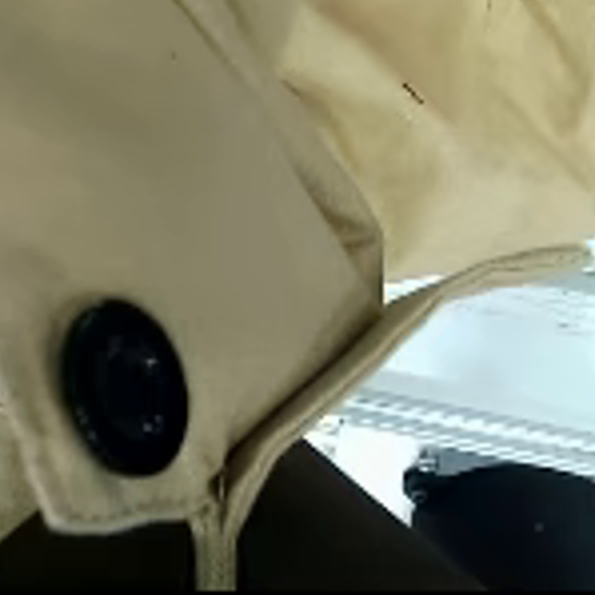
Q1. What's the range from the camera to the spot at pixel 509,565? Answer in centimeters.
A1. Around 38.0 centimetres

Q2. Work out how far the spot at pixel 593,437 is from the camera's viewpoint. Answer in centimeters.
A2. Around 40.8 centimetres

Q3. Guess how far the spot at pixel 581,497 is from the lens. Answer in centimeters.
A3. Around 40.2 centimetres

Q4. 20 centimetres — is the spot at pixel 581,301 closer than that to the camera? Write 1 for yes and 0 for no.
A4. 0

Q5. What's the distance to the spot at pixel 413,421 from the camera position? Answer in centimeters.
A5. Around 41.6 centimetres

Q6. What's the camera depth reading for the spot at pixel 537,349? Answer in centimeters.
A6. Around 39.1 centimetres

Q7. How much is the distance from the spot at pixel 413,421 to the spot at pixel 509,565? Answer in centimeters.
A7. Around 7.3 centimetres

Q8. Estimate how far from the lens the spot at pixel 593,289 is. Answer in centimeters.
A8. Around 37.1 centimetres

